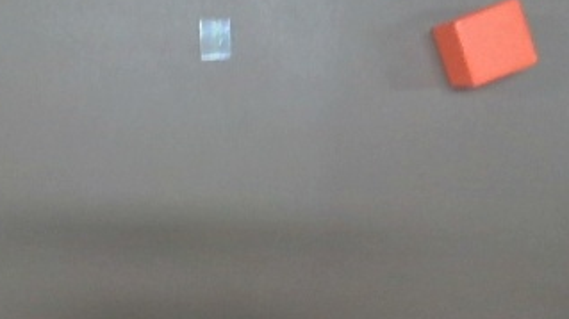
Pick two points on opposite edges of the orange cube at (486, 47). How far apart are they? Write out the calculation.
True size ≈ 4.9 cm
Edges: (474, 13), (498, 78)
Size in pixels = √((498 − 474)² + (78 − 13)²) = 69 px
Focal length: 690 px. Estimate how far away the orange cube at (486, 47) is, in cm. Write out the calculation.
Depth = focal length × true size ÷ size in pixels = 690 × 4.9 ÷ 69 = 49.0 cm
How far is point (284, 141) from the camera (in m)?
0.546
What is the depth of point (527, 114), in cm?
54.4
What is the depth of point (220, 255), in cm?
55.9
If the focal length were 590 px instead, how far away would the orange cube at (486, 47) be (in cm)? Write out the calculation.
Depth = focal length × true size ÷ size in pixels = 590 × 4.9 ÷ 69 = 41.9 cm
